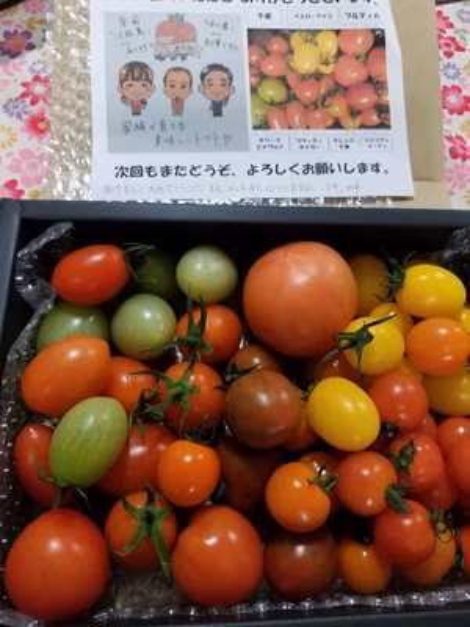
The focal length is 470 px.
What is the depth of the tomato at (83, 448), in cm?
21.3
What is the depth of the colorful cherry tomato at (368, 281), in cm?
25.5
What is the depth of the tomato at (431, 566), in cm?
21.0
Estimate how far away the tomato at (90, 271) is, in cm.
25.1
